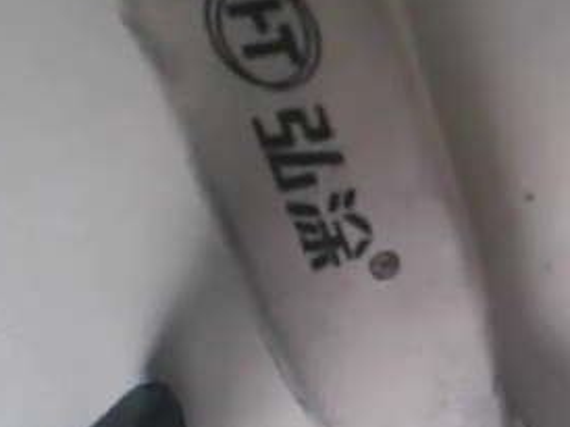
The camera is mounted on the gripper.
distance from camera to the surface at x=373, y=342: 112mm
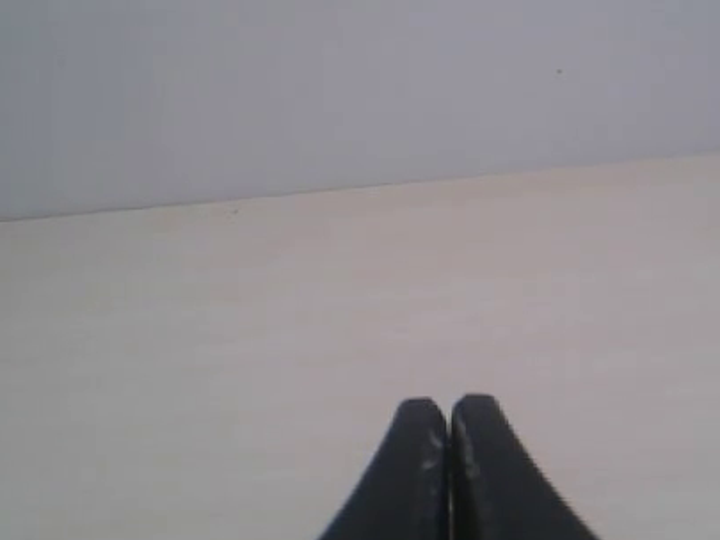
distance from camera to the surface at x=43, y=2: 639mm
